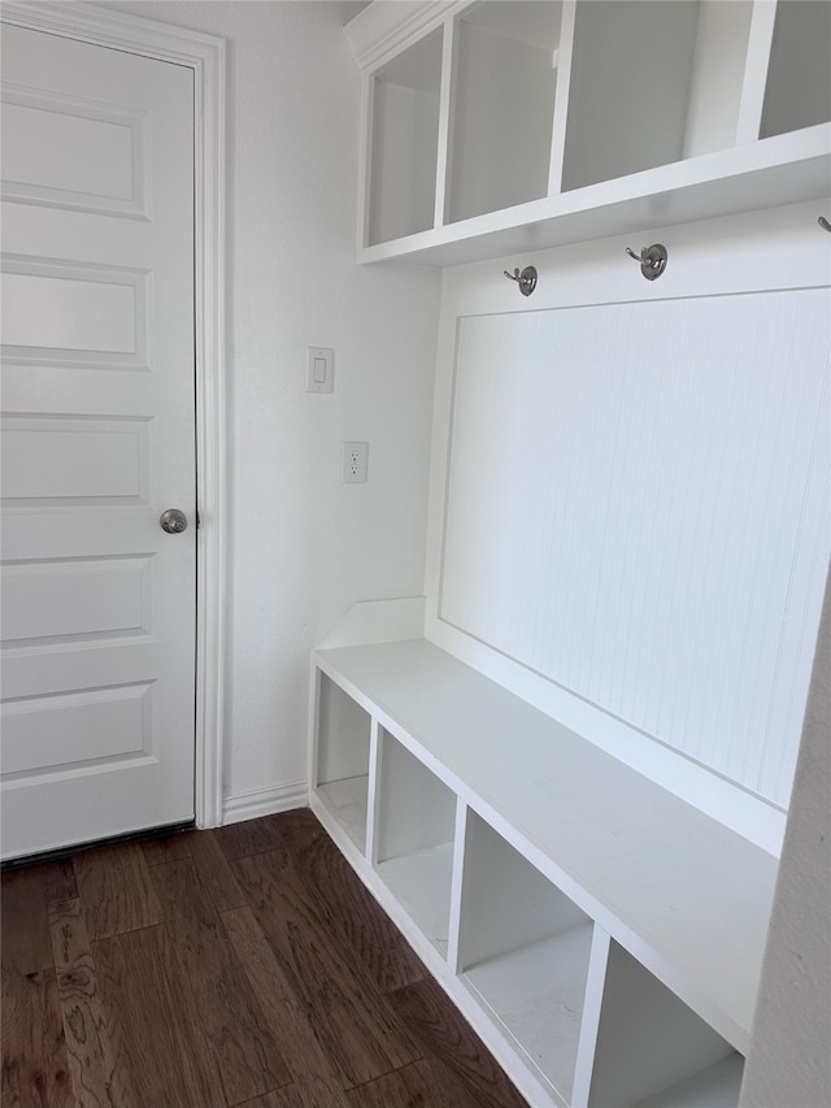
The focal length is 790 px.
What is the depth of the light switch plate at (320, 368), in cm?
222.3
